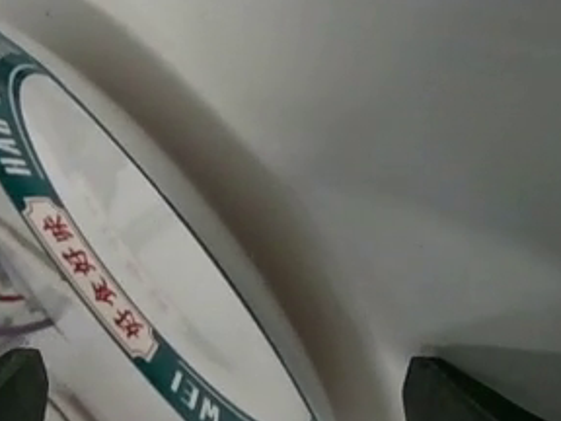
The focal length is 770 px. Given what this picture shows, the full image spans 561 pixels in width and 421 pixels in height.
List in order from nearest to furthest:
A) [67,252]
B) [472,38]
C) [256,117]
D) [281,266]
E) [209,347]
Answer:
[472,38], [256,117], [281,266], [209,347], [67,252]

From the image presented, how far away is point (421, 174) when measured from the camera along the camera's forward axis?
0.108 meters

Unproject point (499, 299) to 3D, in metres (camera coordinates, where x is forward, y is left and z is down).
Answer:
(0.111, -0.031, 0.013)

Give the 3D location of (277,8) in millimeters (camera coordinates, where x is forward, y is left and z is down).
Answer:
(111, 1, -28)

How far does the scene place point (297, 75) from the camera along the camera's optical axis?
0.117 m

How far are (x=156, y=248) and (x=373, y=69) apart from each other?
0.136 m

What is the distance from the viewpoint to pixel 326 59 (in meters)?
0.109

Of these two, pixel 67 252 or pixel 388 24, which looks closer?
pixel 388 24

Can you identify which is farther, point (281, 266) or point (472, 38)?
point (281, 266)

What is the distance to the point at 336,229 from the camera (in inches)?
5.36

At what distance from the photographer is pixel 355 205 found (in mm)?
127

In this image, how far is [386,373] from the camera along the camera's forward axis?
15.7 cm

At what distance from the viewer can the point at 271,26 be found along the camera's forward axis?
11.4 cm

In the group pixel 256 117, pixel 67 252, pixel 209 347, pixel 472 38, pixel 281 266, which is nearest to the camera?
pixel 472 38

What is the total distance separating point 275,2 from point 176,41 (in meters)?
0.036

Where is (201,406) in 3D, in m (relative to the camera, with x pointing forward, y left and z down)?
(0.272, 0.029, 0.071)

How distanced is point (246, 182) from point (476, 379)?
0.057 meters

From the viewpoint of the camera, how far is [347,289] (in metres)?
0.147

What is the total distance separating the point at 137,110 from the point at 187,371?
12.6 cm

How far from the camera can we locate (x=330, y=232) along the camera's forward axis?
0.457 ft

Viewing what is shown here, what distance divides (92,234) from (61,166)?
3.1 centimetres

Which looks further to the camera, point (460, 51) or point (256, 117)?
point (256, 117)

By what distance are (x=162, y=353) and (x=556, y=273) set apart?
0.204 m
